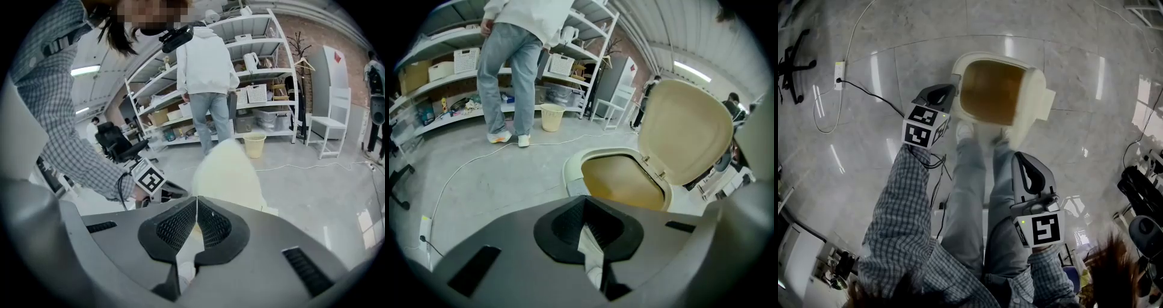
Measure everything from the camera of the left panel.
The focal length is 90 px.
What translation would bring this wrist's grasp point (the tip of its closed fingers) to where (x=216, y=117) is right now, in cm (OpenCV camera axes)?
(20.9, -42.3, 73.1)

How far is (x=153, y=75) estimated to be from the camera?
167.3 cm

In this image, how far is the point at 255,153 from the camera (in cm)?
96.9

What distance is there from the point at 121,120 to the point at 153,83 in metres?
3.224

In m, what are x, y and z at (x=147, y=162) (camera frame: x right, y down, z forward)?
(-0.129, 0.020, 0.221)

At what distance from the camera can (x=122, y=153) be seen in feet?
3.779

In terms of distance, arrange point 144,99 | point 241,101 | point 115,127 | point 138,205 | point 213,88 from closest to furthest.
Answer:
point 138,205, point 213,88, point 241,101, point 115,127, point 144,99

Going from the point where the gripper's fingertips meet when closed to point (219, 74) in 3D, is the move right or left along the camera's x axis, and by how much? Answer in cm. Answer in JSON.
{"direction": "right", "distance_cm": 21.9}

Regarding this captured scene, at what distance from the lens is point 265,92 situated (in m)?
0.788

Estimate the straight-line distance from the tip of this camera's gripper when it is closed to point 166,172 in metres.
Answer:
1.285

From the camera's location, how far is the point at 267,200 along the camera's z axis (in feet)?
1.830

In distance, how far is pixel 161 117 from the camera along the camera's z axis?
1642 millimetres

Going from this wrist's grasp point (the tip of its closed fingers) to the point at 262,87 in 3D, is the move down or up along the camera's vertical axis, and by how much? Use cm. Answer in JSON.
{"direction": "up", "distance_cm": 85.4}

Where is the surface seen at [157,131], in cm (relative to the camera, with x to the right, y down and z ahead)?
(-87.4, -54.1, 192.8)

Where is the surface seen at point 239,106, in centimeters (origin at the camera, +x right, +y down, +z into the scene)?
(59.2, -66.0, 107.5)

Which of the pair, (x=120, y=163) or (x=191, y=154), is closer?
(x=191, y=154)

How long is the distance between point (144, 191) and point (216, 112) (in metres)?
0.850

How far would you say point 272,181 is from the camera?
66.4cm

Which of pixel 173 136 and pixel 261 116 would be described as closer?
pixel 261 116

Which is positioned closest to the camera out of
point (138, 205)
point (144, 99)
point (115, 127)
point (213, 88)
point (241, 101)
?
point (138, 205)

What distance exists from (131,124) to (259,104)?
3.791 metres

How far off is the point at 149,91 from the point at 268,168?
8.522 feet

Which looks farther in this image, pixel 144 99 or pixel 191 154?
pixel 144 99

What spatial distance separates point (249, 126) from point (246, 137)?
28.6 centimetres

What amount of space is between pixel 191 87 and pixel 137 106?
1837 millimetres

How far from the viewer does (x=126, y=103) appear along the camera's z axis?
2063 mm

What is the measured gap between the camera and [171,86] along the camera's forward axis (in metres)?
1.821
